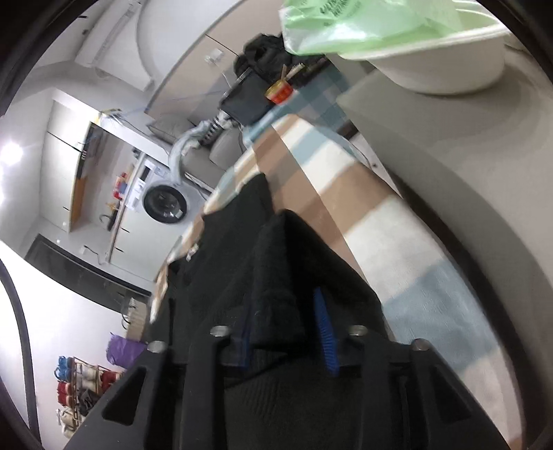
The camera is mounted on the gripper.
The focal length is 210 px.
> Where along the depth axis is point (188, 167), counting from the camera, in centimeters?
172.9 centimeters
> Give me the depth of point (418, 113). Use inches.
4.0 inches
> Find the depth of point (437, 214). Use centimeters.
14.9 centimeters
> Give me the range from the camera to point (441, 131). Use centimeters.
8.5 centimeters
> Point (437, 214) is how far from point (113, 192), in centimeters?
327.2 centimeters
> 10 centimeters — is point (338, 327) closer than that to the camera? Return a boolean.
True
